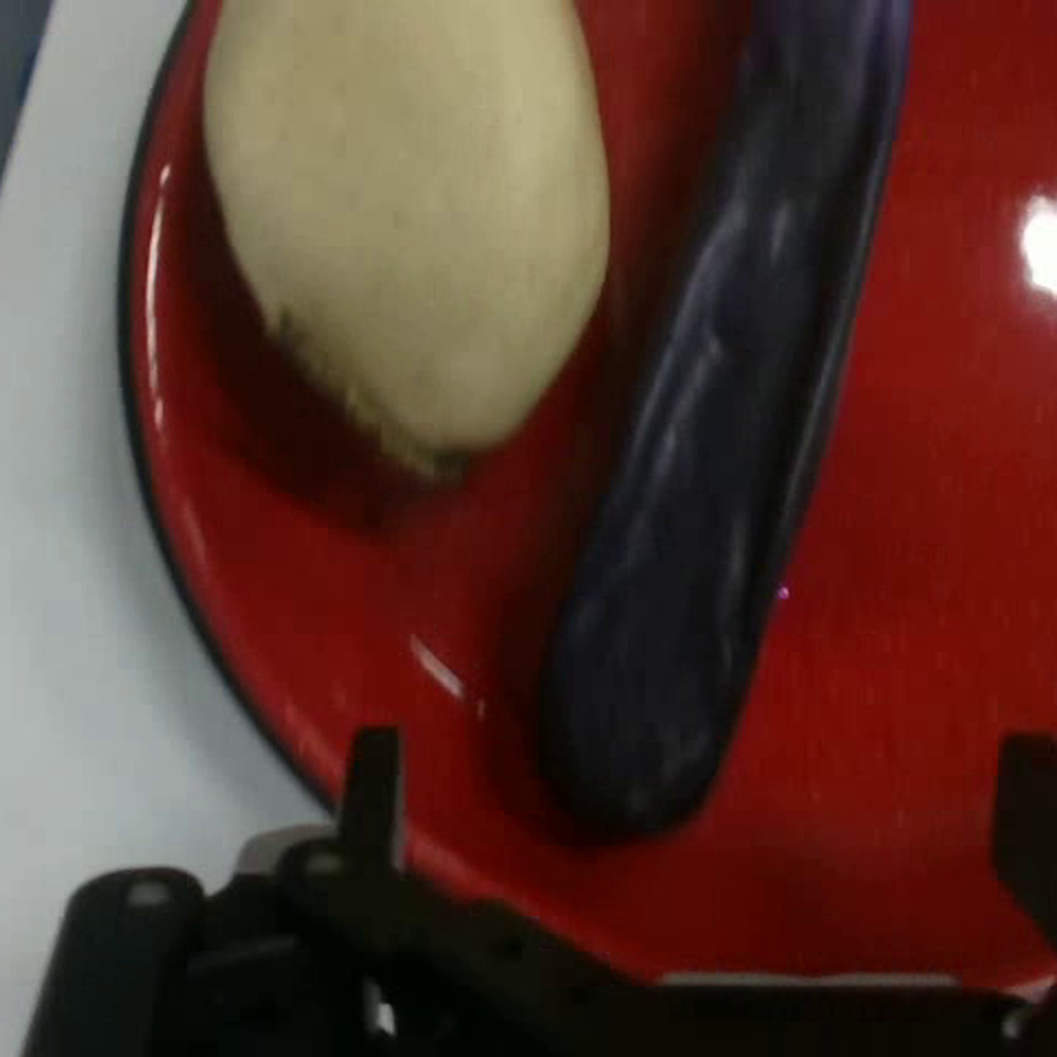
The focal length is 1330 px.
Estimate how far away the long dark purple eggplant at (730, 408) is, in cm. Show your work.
Actual span ≈ 3.4 cm
Opposite edges: (645, 381), (826, 439)
Apparent span = √((826 − 645)² + (439 − 381)²) = 190 px
Distance = focal length × actual span ÷ apparent span = 1330 × 3.4 ÷ 190 = 23.8 cm
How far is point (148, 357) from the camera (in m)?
0.236
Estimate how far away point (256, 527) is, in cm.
24.4
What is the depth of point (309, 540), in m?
0.251
